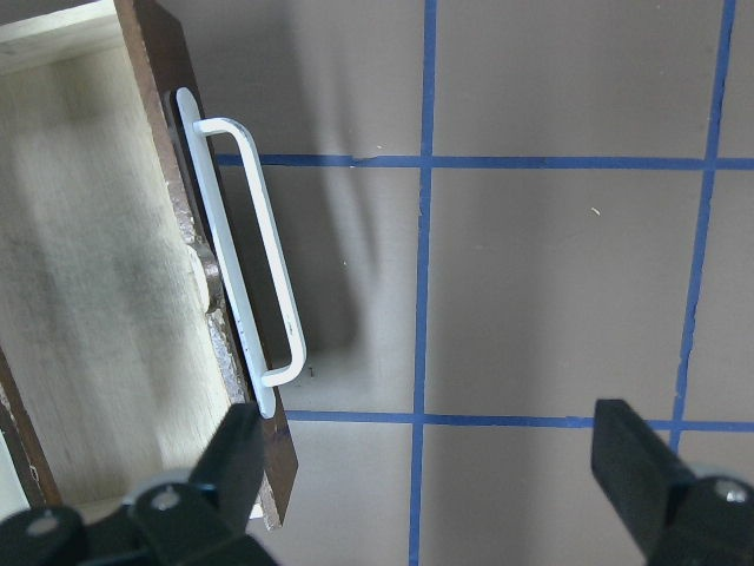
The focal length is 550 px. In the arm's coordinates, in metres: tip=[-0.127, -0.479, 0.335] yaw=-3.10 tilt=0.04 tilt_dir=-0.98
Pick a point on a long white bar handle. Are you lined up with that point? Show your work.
Long white bar handle: pixel (197, 129)
Spot straight below the gripper: (417, 261)
Offset right in the picture: about -0.128 m
Offset up in the picture: about 0.100 m
Picture right, in the arm's axes = (cos(yaw), sin(yaw)) = (cos(-3.10), sin(-3.10)) = (-0.999, -0.042)
Picture up, in the arm's axes = (-sin(yaw), cos(yaw)) = (0.042, -0.999)
Move = offset right * picture right + offset up * picture up = -0.128 * (-0.999, -0.042) + 0.100 * (0.042, -0.999) = (0.132, -0.095) m
Target = tip + move = (-0.127, -0.479) + (0.132, -0.095) = (0.005, -0.574) m
Distance to move = sqrt(0.132^2 + (-0.095)^2) = 0.163 m
Lined up (within 0.02 m)? 0.163 >= 0.02, so no
